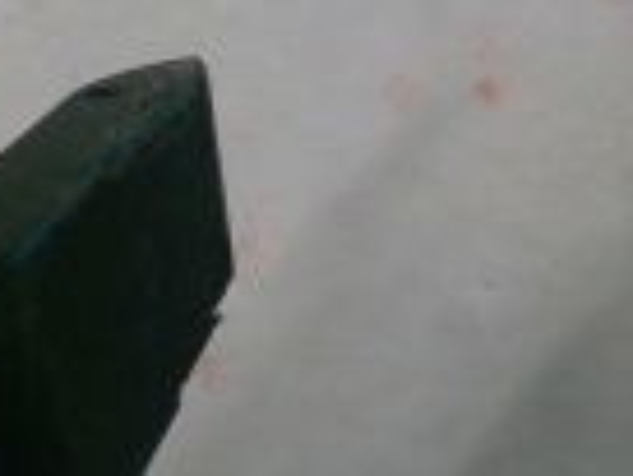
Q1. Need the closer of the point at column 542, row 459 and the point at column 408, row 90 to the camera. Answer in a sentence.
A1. Between the point at column 542, row 459 and the point at column 408, row 90, the one closer to the camera is the point at column 542, row 459.

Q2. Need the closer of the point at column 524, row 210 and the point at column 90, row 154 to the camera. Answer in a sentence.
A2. Between the point at column 524, row 210 and the point at column 90, row 154, the one closer to the camera is the point at column 90, row 154.

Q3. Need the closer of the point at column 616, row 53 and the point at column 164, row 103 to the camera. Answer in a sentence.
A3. Between the point at column 616, row 53 and the point at column 164, row 103, the one closer to the camera is the point at column 164, row 103.

